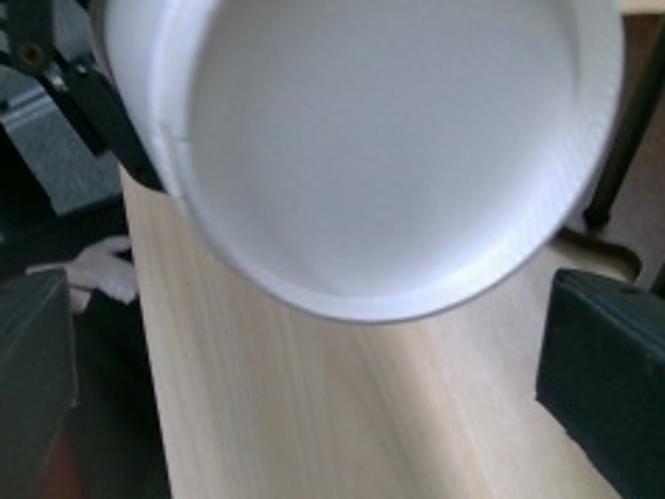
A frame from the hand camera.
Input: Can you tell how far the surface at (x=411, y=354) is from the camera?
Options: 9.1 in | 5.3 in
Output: 9.1 in
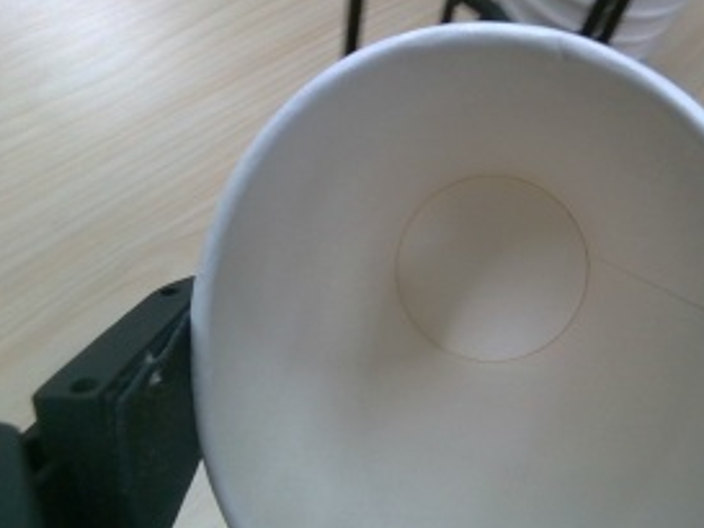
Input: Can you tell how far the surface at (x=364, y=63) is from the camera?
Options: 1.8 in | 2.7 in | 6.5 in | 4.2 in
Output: 2.7 in
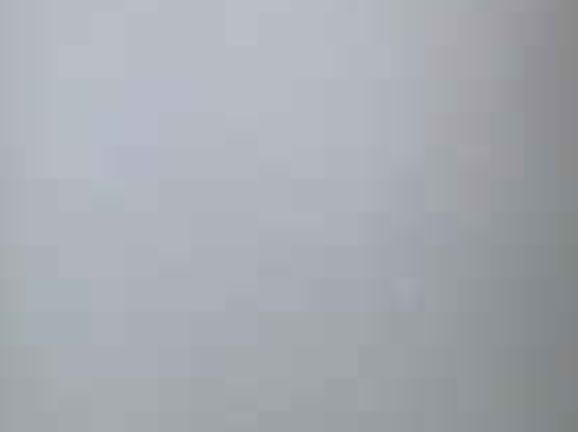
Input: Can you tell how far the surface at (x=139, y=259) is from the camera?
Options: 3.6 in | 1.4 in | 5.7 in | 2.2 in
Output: 2.2 in
